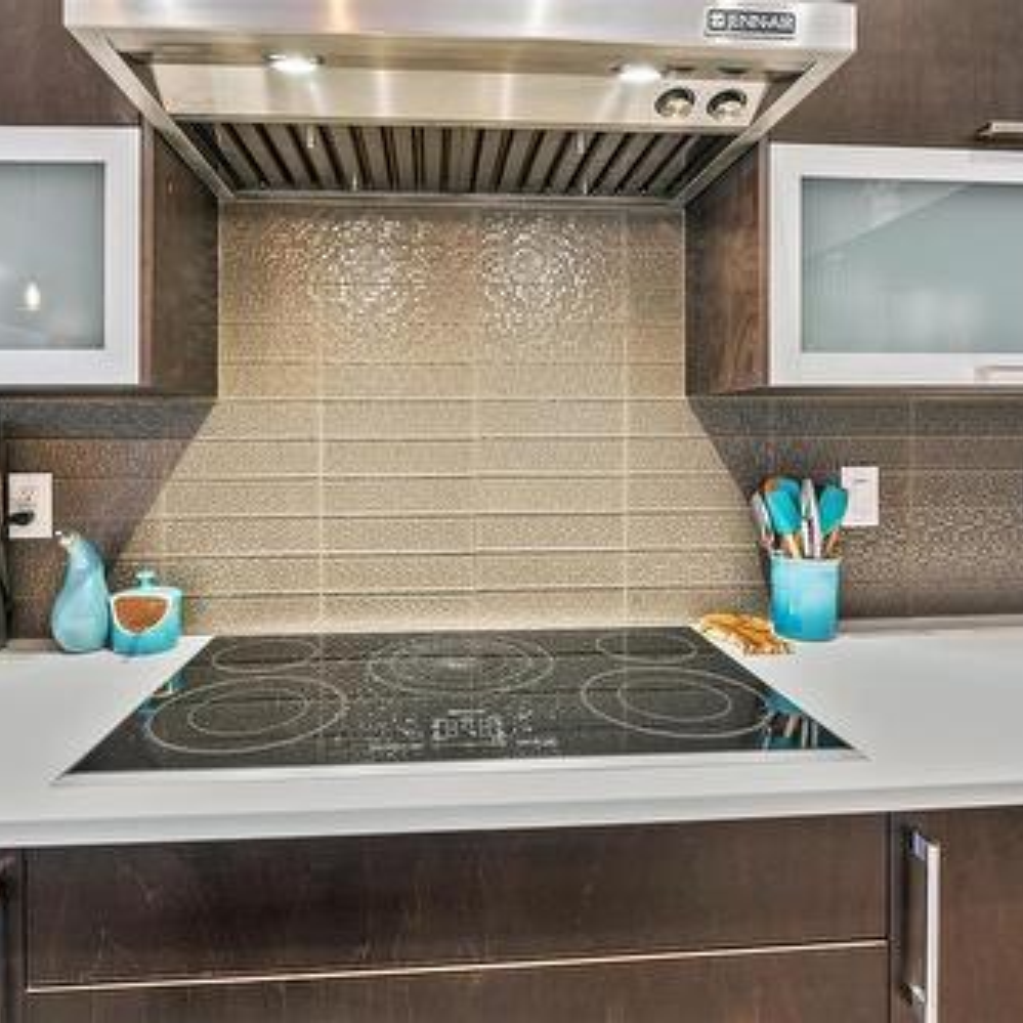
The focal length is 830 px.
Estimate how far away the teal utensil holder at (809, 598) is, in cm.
141.7
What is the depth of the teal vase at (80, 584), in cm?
133.7
